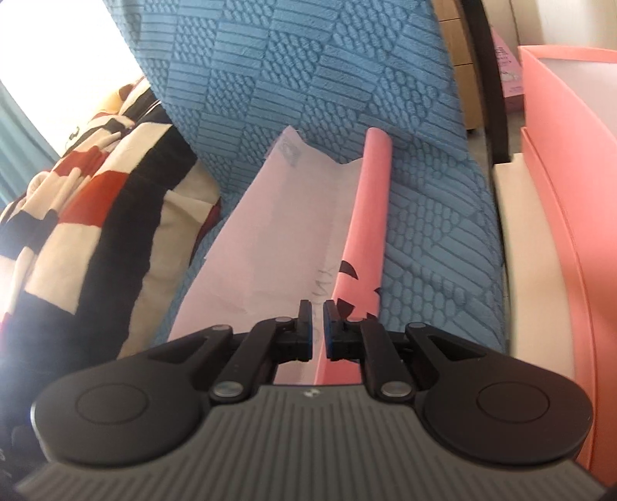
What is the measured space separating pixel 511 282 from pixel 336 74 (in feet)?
0.879

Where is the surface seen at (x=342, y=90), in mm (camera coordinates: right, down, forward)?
(31, -171, 288)

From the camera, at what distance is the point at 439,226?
0.238 m

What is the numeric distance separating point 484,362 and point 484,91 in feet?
0.944

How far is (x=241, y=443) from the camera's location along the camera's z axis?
0.131 feet

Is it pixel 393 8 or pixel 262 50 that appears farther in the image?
pixel 262 50

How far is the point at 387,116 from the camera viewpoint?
291 mm

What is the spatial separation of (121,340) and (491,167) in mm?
496

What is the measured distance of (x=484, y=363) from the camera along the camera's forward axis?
60 mm

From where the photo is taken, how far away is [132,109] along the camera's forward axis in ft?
2.469

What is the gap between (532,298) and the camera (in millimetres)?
166

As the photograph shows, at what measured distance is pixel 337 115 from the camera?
311 mm

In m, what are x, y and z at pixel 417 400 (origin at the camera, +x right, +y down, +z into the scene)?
(0.022, 0.034, 0.053)

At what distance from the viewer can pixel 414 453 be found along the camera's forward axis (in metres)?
0.037

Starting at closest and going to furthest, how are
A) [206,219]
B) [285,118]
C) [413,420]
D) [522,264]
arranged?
[413,420] → [522,264] → [285,118] → [206,219]

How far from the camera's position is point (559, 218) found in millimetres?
165

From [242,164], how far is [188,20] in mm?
214

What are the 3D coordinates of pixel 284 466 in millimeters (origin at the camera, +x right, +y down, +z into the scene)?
(-5, 36, 36)

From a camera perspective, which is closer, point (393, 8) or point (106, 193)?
point (393, 8)

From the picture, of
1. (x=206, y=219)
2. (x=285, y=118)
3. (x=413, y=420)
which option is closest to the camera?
(x=413, y=420)

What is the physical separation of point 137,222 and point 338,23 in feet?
1.157

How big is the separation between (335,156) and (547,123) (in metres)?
0.247

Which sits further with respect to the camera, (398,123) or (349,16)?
(398,123)
